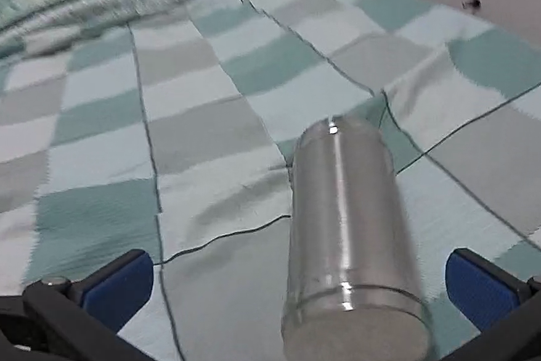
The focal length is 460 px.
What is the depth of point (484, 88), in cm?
38.5
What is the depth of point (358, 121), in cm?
28.7
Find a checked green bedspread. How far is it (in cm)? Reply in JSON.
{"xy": [87, 134], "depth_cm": 41.9}
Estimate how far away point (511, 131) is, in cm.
33.0
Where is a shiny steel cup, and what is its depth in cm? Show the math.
Location: (346, 233)
Edge pixels: (289, 256), (411, 240)
Apparent size = sqrt((411 - 289)^2 + (256 - 240)^2) = 123 px
Physical size: about 5.6 cm
Distance from the camera = focal length * physical size / apparent size = 460 * 5.6 / 123 = 20.9 cm
